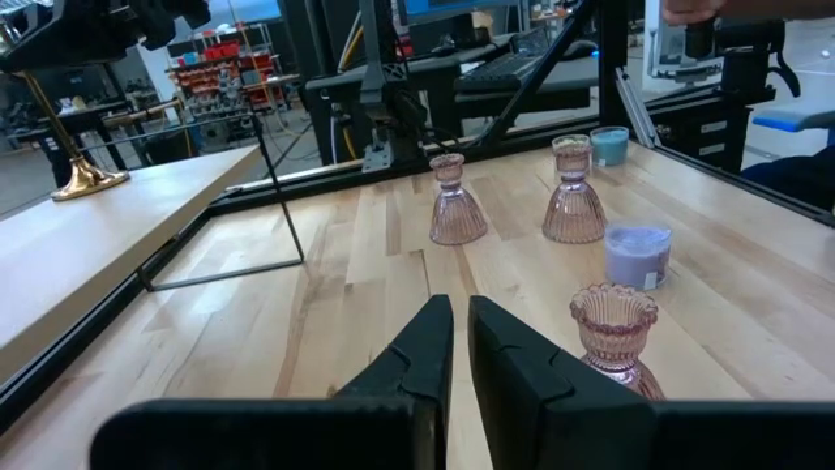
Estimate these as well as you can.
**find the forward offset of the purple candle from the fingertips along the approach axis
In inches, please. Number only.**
8.5

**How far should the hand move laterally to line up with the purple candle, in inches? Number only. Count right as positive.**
6.4

